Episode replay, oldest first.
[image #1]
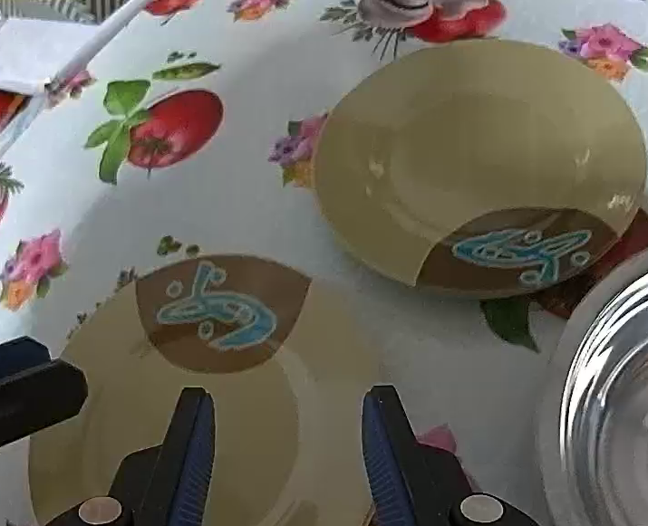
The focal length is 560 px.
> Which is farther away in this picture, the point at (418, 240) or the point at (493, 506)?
The point at (418, 240) is deeper.
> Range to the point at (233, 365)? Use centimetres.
Around 21.4 centimetres.
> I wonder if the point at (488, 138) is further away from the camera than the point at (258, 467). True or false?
true
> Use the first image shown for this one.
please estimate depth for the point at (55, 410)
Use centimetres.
Roughly 15.1 centimetres from the viewpoint.
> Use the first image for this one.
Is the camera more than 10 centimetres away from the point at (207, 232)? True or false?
true
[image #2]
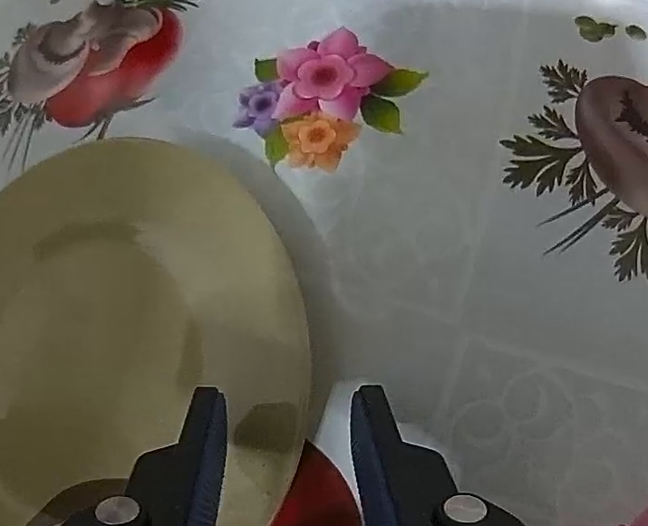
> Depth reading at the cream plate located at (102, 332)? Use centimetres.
That's 15.5 centimetres.
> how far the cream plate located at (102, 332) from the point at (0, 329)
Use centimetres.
Best guess: 4.5 centimetres.
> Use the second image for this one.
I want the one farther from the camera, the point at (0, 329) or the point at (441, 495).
The point at (0, 329) is more distant.
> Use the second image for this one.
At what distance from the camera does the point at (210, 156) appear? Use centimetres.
Around 17.7 centimetres.
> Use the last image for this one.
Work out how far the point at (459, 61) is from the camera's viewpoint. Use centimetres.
16.8 centimetres or so.
